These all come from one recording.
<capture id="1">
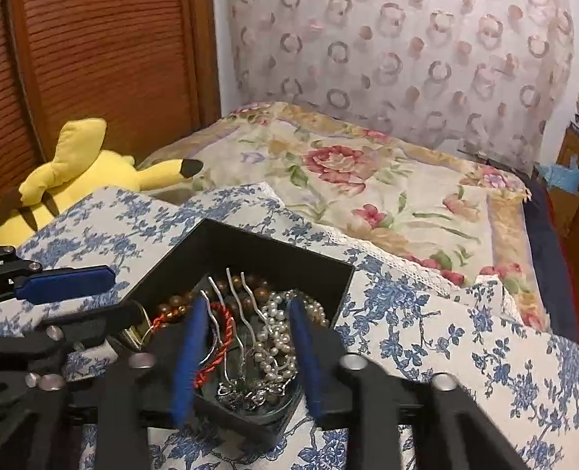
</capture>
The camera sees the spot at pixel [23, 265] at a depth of 4.8 inches.
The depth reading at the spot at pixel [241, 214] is 26.3 inches.
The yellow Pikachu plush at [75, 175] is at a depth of 20.8 inches.
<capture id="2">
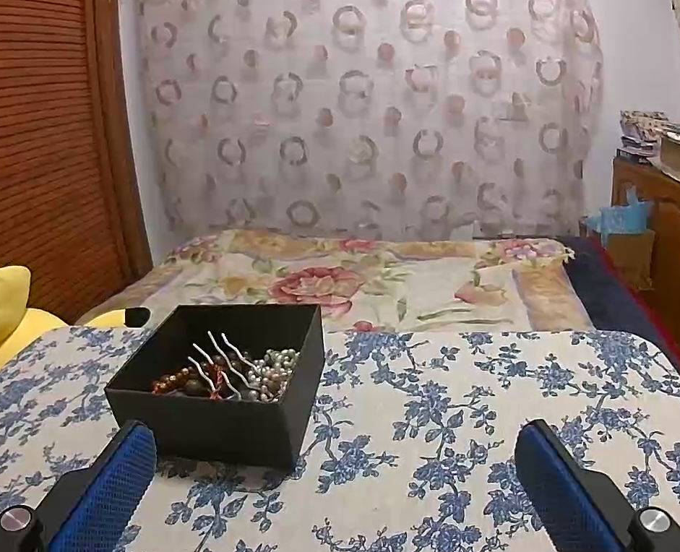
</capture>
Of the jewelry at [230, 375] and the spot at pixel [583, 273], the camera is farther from the spot at pixel [583, 273].
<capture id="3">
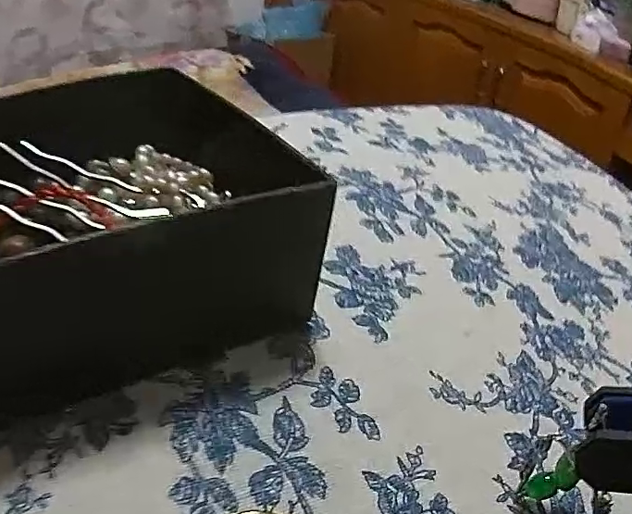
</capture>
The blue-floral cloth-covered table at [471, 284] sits 9.4 inches from the camera.
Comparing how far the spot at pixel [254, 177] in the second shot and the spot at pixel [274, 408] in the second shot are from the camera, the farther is the spot at pixel [254, 177] in the second shot.
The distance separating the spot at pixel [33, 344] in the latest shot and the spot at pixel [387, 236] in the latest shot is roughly 6.5 inches.
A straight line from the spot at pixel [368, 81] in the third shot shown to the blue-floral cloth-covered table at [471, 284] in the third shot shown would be 67.3 inches long.
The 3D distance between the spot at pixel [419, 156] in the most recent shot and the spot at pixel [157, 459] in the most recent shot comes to 10.0 inches.
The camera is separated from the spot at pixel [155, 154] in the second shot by 87.8 inches.
